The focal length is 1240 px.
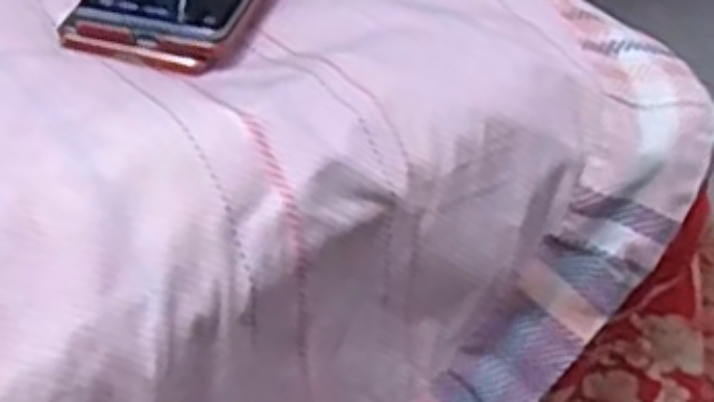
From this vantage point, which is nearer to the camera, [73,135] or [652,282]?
[73,135]

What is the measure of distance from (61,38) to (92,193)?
0.12m

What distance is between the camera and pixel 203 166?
0.47 meters

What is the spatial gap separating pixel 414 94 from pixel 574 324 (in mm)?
148

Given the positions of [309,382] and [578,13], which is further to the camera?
[578,13]

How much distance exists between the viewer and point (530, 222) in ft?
1.82

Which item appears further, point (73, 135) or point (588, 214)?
point (588, 214)

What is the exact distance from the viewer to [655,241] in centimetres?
57.8

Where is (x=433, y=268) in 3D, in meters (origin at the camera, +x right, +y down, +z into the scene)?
(0.033, 0.029, 0.537)

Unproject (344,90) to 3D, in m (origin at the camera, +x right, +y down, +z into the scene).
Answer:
(-0.005, -0.047, 0.519)

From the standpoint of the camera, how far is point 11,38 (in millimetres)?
547

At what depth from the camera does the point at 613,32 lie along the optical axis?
603 mm

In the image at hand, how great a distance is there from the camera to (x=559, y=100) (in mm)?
558

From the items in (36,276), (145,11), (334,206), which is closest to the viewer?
(36,276)

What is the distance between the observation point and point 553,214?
1.842 ft

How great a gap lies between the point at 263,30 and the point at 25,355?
20.8 cm

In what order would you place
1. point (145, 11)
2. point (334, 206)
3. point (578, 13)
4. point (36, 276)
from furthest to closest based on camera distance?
point (578, 13)
point (145, 11)
point (334, 206)
point (36, 276)

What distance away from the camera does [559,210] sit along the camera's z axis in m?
0.56

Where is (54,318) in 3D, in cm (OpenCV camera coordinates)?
(-10.9, 4.2, 44.2)

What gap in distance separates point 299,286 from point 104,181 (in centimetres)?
9.1

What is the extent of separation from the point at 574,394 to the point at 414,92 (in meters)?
0.24

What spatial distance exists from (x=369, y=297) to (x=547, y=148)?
102mm

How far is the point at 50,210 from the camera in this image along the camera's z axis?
1.499ft
